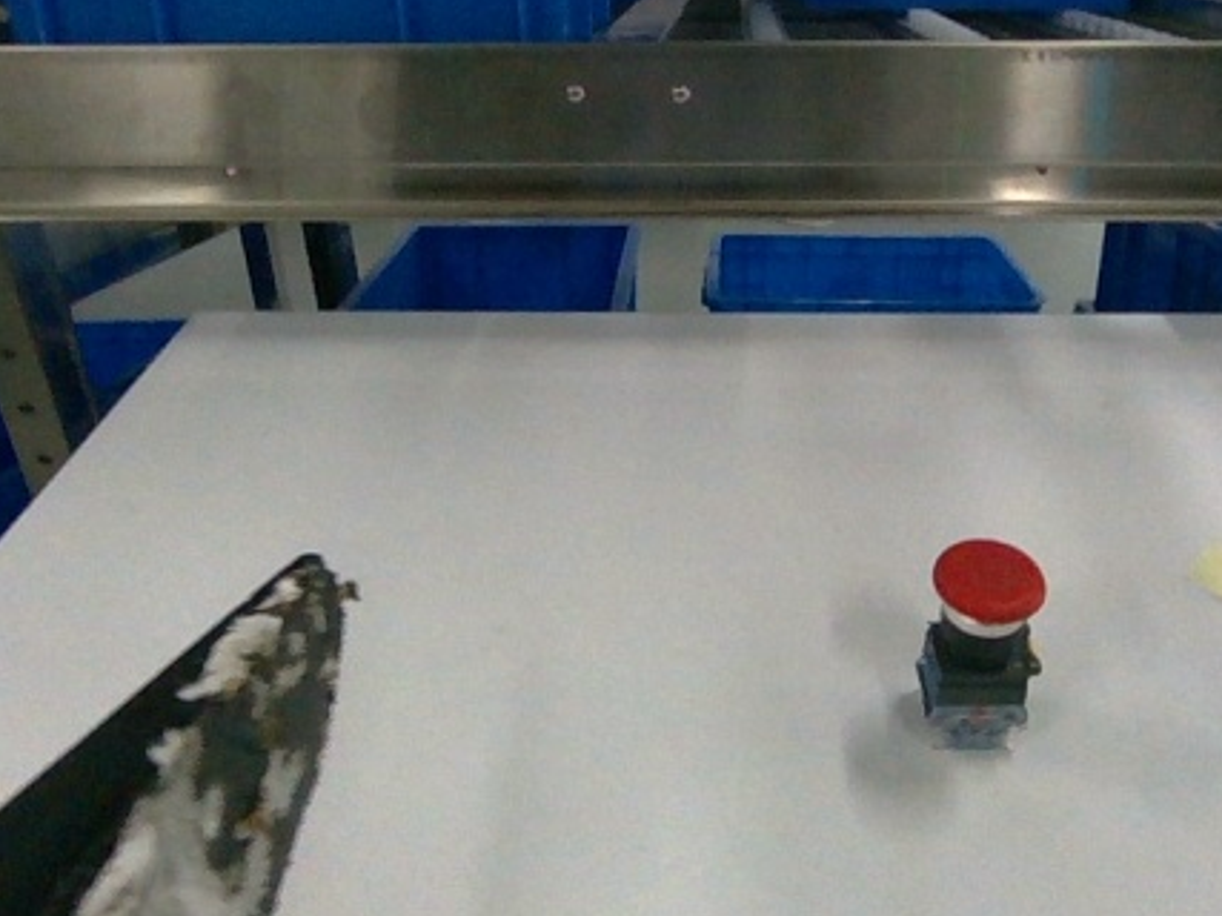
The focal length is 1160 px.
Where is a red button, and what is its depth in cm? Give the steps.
Location: (985, 582)
Edges: (934, 581), (1043, 581)
Span in pixels = 1043 - 934 = 109 px
Real span ~ 3.6 cm
Depth = focal length * real span / span in pixels = 1160 * 3.6 / 109 = 38.3 cm
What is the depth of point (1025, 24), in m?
1.036
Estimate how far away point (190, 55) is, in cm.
60.6
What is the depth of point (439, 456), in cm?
58.3
